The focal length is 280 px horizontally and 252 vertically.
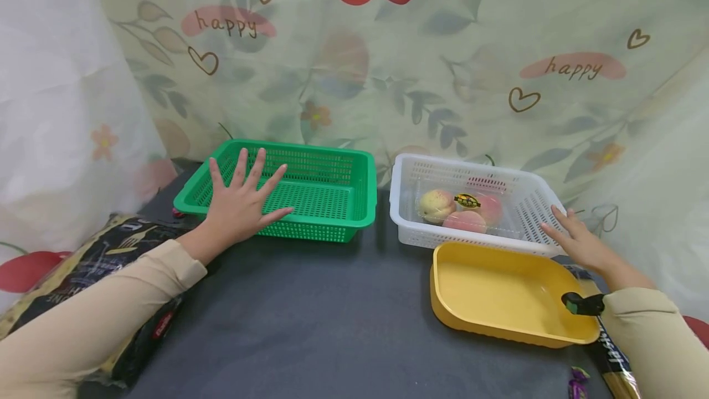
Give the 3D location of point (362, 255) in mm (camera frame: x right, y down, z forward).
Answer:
(17, 124, 549)

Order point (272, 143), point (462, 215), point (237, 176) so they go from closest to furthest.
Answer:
point (237, 176)
point (462, 215)
point (272, 143)

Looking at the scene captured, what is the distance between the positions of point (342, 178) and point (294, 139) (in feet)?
0.513

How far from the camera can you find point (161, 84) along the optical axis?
0.590 metres

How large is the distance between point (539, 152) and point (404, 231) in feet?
1.250

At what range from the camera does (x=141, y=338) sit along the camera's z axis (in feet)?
1.189

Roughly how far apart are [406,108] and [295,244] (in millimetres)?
394

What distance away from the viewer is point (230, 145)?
0.614 meters

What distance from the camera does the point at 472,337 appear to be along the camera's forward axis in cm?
44.1

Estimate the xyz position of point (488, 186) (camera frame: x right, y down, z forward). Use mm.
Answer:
(333, -36, 678)

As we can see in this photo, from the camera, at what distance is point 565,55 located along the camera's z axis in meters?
0.474

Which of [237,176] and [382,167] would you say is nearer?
[237,176]

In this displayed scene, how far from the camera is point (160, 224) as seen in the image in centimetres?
50.5

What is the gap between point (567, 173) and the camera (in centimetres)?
63.6

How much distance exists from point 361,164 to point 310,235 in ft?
0.784

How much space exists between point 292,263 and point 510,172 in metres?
0.549

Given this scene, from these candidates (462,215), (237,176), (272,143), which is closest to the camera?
(237,176)

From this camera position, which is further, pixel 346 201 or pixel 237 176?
pixel 346 201

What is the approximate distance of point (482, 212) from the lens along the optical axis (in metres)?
0.572

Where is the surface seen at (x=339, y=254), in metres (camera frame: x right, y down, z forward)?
(-0.028, 0.120, 0.548)

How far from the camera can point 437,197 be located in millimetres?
586

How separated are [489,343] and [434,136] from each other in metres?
0.460
